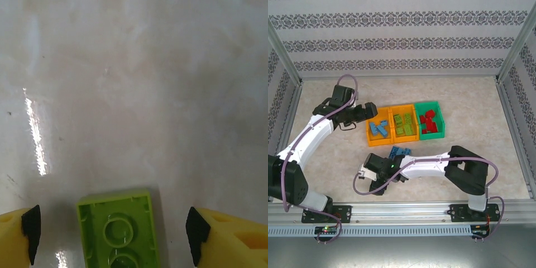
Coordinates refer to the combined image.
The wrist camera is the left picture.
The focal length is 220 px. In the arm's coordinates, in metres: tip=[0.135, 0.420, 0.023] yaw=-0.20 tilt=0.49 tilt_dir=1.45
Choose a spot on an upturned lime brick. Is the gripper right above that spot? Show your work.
Upturned lime brick: at (118, 229)
Spot straight below the gripper: (114, 211)
Gap right in the image ~ 0.003 m
Gap up in the image ~ -0.009 m
Image right, in the arm's axes = (cos(yaw), sin(yaw)) = (cos(-0.20), sin(-0.20)) = (0.980, -0.199)
Image up, in the arm's axes = (-sin(yaw), cos(yaw)) = (0.199, 0.980)
Move = gap right * image right + gap up * image up = 0.003 * (0.980, -0.199) + (-0.009) * (0.199, 0.980) = (0.001, -0.009) m
New position = tip + move = (0.135, 0.420) + (0.001, -0.009) = (0.136, 0.411) m
Length of the move = sqrt(0.001**2 + (-0.009)**2) = 0.009 m
Lined up (within 0.02 m)? 0.009 < 0.02, so yes
